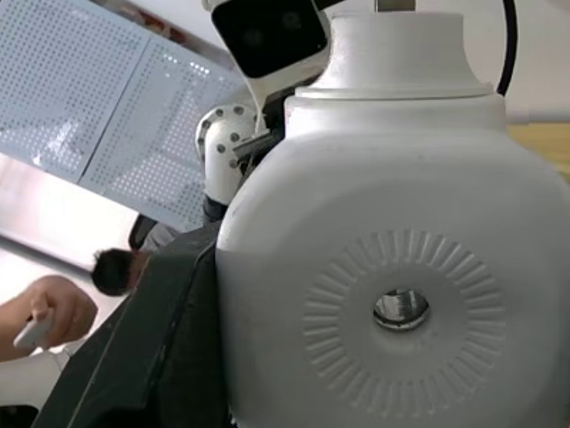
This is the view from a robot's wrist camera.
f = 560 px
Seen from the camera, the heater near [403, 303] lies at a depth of 9 centimetres.
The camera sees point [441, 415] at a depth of 9 centimetres.
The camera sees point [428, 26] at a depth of 8 centimetres.
